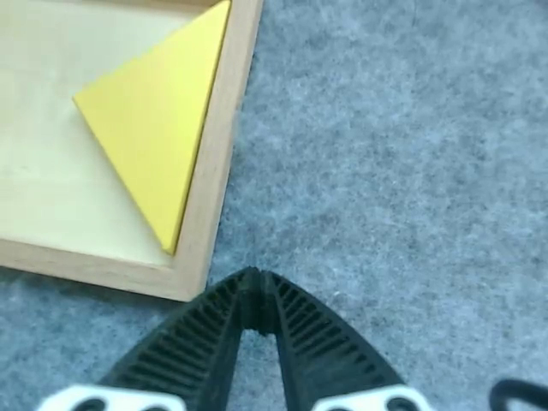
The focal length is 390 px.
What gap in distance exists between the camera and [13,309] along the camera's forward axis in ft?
0.455

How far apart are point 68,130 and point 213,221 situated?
0.221ft

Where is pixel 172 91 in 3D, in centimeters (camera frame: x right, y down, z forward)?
(-3.9, -4.1, 13.7)

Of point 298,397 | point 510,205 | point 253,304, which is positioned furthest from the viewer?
point 510,205

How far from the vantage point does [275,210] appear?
0.138 m

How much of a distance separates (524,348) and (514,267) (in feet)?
0.089

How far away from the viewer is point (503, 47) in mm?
142

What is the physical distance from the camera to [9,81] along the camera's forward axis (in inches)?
5.86

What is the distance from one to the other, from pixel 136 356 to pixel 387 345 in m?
0.083

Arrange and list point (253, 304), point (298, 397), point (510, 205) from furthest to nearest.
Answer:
1. point (510, 205)
2. point (253, 304)
3. point (298, 397)

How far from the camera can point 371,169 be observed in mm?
139

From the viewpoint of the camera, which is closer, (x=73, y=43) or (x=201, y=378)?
(x=201, y=378)

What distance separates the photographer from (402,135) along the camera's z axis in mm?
140

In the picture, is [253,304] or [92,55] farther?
[92,55]

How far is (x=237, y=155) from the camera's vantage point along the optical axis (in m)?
0.142

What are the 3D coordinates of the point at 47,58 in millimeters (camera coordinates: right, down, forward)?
(-92, -57, 150)

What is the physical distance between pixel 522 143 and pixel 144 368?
13.9cm

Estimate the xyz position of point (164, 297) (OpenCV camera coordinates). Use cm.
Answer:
(-3.9, 3.0, 12.8)

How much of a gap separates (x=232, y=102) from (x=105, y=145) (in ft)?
0.153

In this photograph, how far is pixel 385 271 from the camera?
0.135m

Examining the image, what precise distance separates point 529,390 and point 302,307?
8.5 centimetres

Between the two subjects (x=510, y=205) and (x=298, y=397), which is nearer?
(x=298, y=397)

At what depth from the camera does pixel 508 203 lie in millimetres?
135
